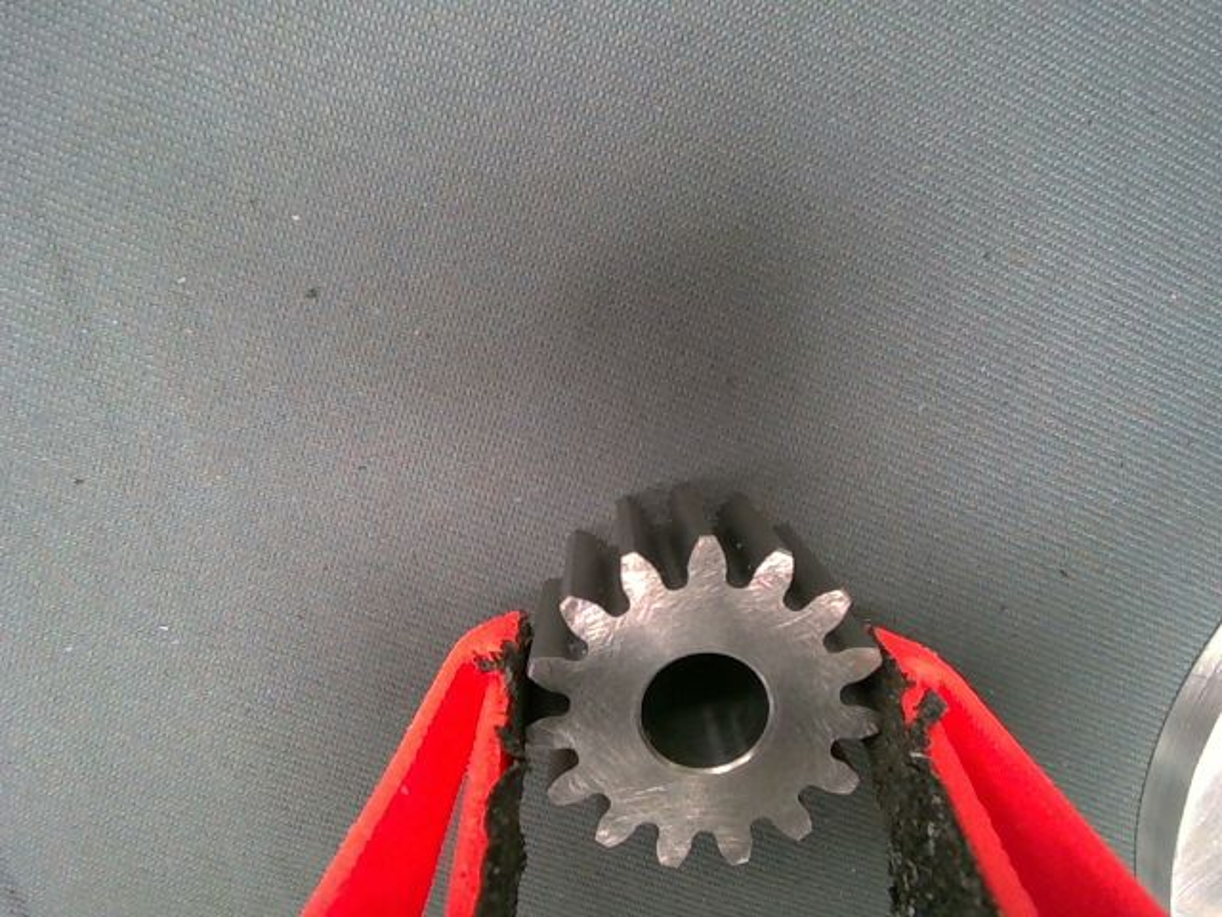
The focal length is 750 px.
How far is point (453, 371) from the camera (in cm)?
10.0
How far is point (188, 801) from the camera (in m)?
0.11
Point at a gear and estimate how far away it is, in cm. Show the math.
Position in the image: (722, 711)
Edges: (531, 676), (863, 676)
Apparent size = 863 − 531 = 332 px
True size ≈ 3.7 cm
Distance = focal length × true size / apparent size = 750 × 3.7 / 332 = 8.4 cm
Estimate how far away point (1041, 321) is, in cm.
10.3
